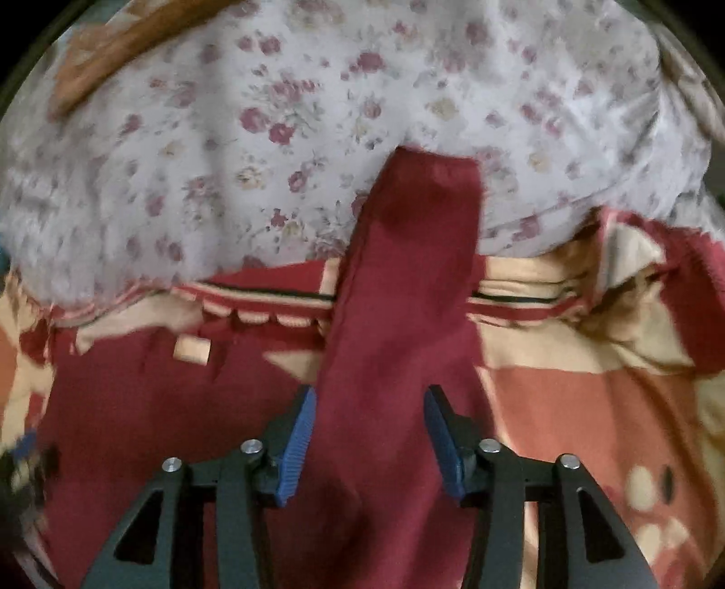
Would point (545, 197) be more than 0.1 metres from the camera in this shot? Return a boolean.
True

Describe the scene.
A dark red garment lies on a patterned cloth in orange, cream and red, with a white floral fabric behind it. Two black gripper fingers with blue inner pads reach in from the bottom, on either side of a raised part of the garment.

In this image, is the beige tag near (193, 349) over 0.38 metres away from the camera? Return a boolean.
False

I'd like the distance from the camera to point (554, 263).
0.21 metres.

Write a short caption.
A two-fingered gripper hovers over a dark red garment spread on a colorful patterned cloth.

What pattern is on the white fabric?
It has a print of small pink and reddish flowers.

